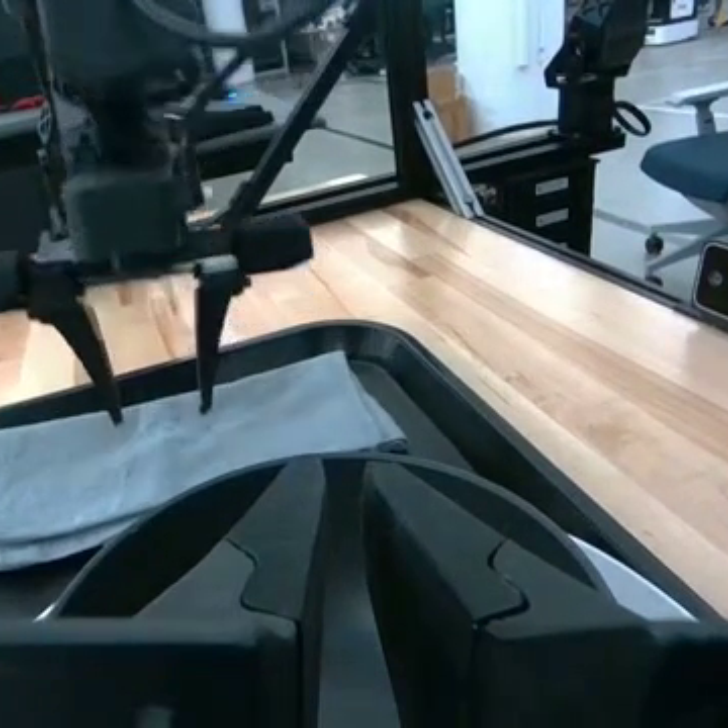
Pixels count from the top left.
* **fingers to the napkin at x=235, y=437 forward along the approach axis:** 236 mm.
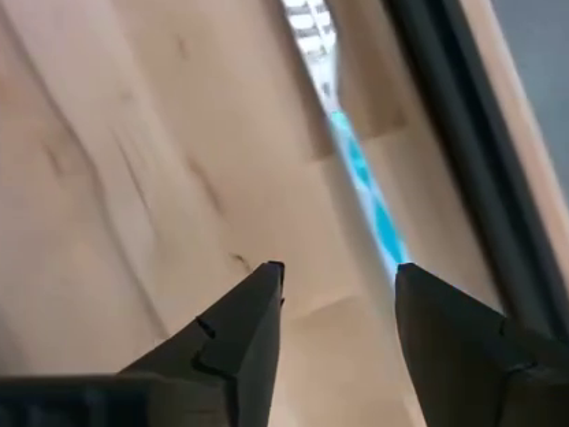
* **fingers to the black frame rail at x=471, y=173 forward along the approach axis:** 68 mm.
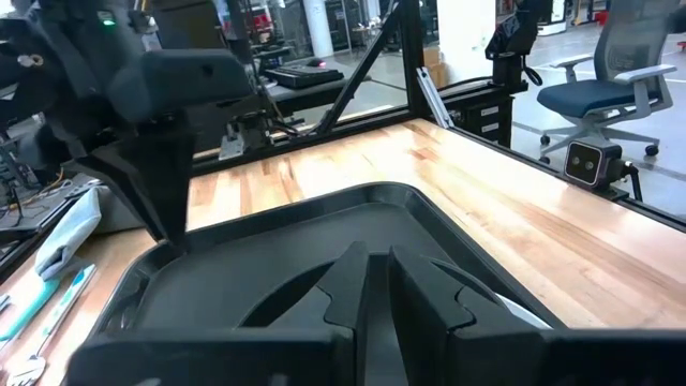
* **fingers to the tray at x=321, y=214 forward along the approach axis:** 332 mm.
